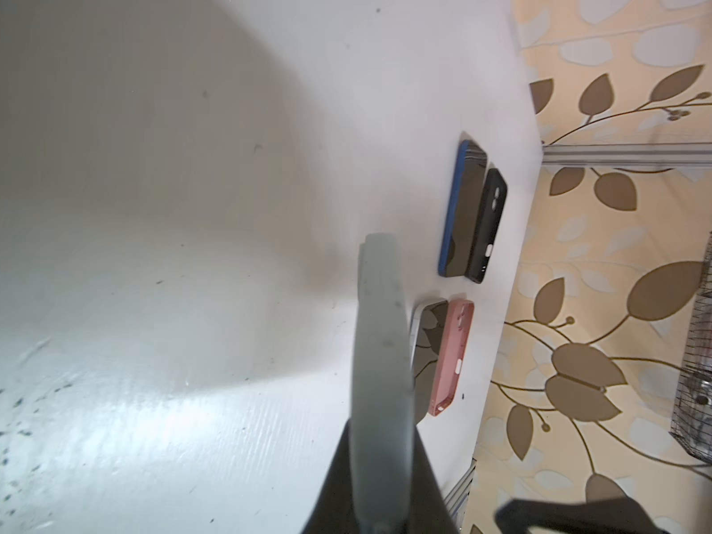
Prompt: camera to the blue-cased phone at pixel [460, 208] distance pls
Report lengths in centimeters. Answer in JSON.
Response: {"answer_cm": 33.7}

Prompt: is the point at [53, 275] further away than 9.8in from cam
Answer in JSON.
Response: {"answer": false}

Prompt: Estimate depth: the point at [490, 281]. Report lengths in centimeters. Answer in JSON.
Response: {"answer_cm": 51.2}

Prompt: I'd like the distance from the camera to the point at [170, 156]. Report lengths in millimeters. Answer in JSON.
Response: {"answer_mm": 130}

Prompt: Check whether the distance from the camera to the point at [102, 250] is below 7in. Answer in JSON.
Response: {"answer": true}

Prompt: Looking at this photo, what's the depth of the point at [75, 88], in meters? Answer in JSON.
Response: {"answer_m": 0.107}

